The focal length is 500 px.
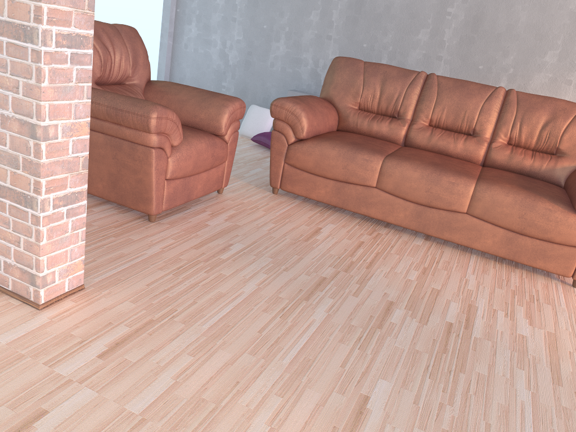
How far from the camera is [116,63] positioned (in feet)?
9.62

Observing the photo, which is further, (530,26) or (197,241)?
(530,26)

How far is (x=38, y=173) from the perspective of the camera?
1587mm

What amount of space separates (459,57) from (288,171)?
2.09 m

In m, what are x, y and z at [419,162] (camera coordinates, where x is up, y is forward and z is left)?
(0.33, 3.06, -0.81)

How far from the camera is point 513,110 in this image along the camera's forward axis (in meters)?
3.38

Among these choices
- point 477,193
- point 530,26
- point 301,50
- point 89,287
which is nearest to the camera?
point 89,287

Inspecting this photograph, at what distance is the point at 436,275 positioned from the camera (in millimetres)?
2646

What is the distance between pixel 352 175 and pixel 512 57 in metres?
2.09

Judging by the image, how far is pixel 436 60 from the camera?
4418mm

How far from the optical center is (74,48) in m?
1.56

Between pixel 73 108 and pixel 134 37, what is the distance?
5.55 ft

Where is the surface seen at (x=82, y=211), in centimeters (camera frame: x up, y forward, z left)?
(2, 180, 74)

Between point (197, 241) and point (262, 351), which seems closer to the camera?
point (262, 351)

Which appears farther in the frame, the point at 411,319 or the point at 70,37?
the point at 411,319

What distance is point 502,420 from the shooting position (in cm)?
163

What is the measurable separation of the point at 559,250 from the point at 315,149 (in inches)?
60.6

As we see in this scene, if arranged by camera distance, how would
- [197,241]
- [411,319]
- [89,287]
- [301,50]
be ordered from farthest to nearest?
[301,50]
[197,241]
[411,319]
[89,287]

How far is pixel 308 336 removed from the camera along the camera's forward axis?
1895mm

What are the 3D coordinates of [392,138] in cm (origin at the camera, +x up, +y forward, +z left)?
(56, 359, -76)

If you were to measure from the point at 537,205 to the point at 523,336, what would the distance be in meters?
0.90

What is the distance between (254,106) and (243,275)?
311cm

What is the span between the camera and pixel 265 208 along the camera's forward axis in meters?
3.16
